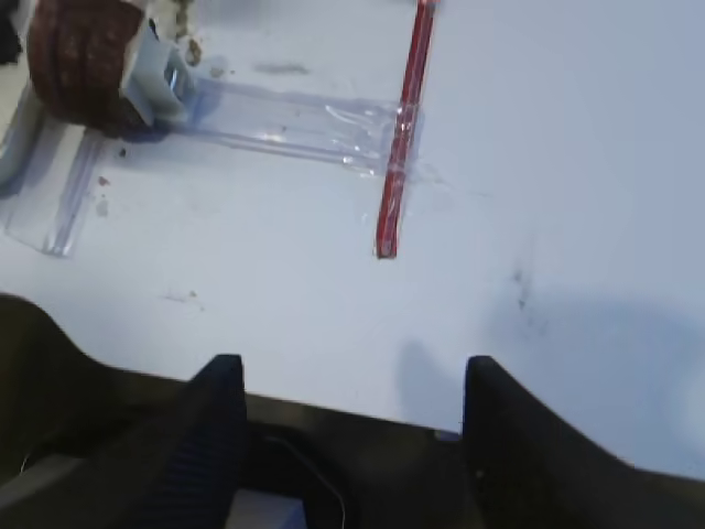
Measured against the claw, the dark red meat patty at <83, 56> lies left.
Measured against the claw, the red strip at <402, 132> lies right.
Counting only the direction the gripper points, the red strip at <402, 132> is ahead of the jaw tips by 20 cm.
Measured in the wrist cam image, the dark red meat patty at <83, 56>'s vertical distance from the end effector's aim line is 6 cm up.
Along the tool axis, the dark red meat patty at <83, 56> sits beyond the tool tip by 16 cm.
